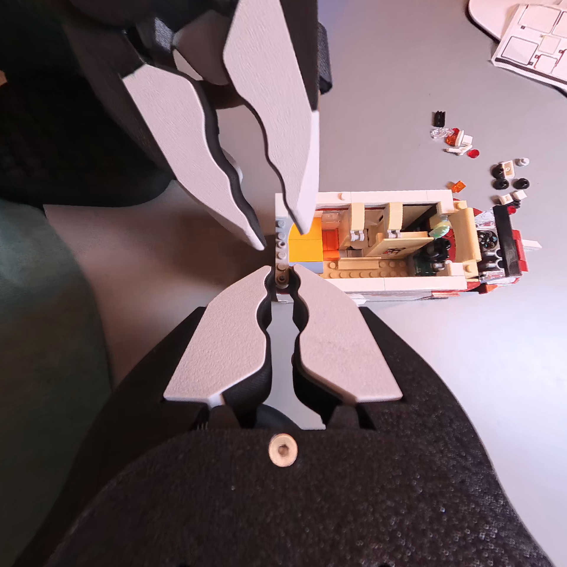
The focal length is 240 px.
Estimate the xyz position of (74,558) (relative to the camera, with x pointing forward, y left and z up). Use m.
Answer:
(0.037, 0.033, -0.043)

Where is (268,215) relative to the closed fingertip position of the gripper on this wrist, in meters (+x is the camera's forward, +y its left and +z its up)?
(0.078, 0.013, 0.055)

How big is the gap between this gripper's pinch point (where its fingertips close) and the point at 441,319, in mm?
153

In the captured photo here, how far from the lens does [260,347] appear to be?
7.8 cm

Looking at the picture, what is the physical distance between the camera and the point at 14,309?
0.15 metres

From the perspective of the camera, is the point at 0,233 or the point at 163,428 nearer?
the point at 163,428

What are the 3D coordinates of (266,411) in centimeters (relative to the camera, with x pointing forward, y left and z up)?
(18.4, 1.3, -9.9)

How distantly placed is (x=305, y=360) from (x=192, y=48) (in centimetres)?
14.4

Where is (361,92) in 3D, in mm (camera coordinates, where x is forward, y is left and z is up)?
(245, -80, 196)

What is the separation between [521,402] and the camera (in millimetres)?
191

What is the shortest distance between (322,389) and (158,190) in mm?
232

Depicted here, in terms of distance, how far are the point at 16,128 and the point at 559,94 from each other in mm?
527

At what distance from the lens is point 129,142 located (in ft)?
0.70

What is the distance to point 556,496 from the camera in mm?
179

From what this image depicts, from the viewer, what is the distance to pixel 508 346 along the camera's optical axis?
19.9cm

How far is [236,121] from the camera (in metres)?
0.24

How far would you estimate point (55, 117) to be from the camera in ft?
0.72

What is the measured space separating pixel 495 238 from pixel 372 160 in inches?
5.10

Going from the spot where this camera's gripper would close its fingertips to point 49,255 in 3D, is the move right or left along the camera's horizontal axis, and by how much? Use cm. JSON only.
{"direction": "left", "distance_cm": 19.5}

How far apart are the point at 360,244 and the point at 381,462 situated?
15.4 centimetres

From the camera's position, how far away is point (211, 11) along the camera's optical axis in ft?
0.32

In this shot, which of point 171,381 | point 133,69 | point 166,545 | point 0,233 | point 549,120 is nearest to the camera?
point 166,545

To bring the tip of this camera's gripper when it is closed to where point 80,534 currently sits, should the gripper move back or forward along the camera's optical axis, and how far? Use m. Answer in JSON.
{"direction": "back", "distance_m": 0.105}

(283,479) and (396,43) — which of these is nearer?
(283,479)

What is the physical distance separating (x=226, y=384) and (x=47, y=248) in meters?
0.24

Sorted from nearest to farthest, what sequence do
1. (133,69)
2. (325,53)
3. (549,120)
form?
(133,69), (325,53), (549,120)

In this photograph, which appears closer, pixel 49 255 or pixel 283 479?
pixel 283 479
